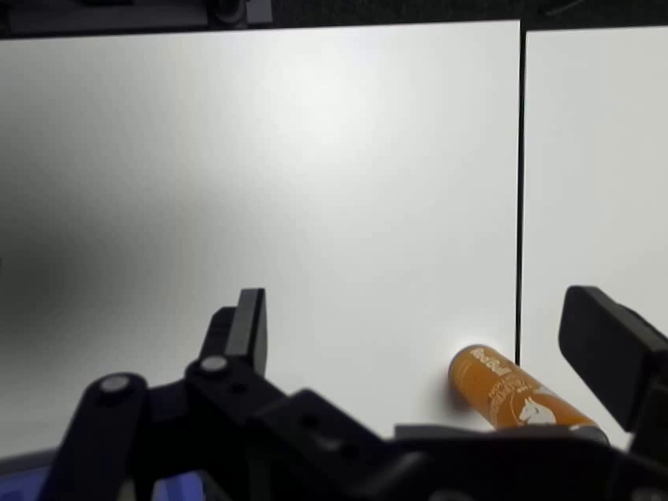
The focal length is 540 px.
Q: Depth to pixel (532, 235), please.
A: 548mm or so.
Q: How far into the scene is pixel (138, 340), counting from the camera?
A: Roughly 475mm.
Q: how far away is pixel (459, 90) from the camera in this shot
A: The depth is 500mm.
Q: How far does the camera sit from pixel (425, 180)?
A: About 509mm.
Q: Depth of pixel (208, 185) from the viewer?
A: 463mm, roughly.
